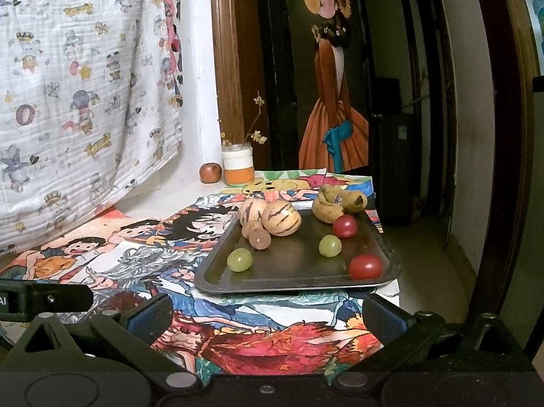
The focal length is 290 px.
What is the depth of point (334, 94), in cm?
123.6
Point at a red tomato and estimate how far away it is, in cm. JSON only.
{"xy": [344, 226], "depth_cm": 37.3}
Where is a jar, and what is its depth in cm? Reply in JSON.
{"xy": [238, 167], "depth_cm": 76.7}
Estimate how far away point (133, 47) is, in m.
0.53
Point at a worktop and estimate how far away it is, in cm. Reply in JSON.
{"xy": [170, 199], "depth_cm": 70.2}
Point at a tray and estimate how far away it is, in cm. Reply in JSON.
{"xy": [296, 265], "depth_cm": 32.8}
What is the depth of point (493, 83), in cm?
69.9
